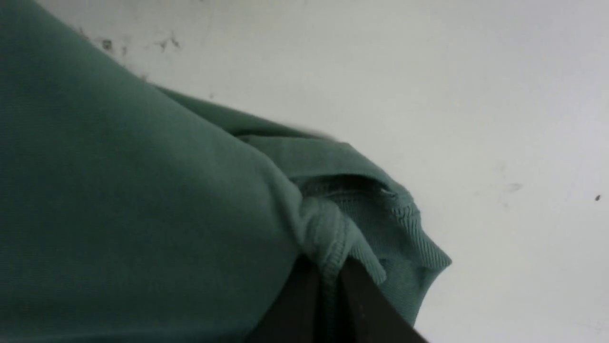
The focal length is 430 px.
Input: Which is nearest the camera out of the spot at (576, 67) and the spot at (179, 291)?
Output: the spot at (576, 67)
Input: What depth would a depth sensor at the camera report for the spot at (256, 301)? A rough figure will do. Write numbers in words.
Output: one hundred forty millimetres
Input: What's the distance between the spot at (179, 291) and the spot at (281, 135)? A rough figure will do. Write numbers in words.
Output: sixty millimetres
